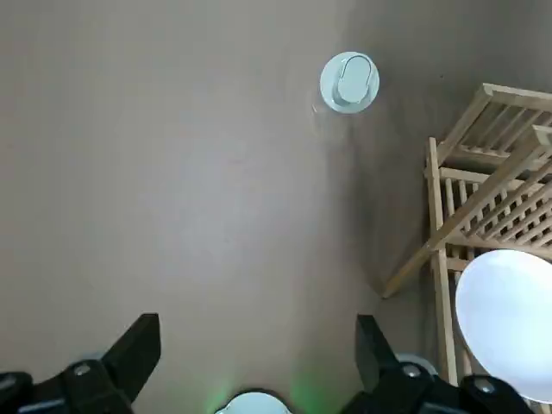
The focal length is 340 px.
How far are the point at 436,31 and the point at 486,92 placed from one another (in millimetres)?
160

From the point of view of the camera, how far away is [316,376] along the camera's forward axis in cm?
70.3

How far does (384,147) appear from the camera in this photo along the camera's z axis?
0.576 meters

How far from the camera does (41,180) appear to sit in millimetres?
617

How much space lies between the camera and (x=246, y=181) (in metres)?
0.604

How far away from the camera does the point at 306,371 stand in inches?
27.59

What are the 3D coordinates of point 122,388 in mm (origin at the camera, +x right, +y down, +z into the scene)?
(-50, 58, 108)

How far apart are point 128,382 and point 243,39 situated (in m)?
0.546

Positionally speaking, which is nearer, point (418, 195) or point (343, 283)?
point (418, 195)

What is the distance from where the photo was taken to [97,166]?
1.989ft

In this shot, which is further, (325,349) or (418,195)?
(325,349)

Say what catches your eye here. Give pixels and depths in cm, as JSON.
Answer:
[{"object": "rack", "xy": [483, 197], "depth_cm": 37.2}]

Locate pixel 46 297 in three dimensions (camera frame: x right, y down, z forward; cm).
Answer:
(-47.1, 17.6, 67.5)

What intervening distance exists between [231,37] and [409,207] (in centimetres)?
42.1

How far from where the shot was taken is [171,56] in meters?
0.552

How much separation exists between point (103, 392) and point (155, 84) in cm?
57.4

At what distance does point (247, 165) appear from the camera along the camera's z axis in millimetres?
596
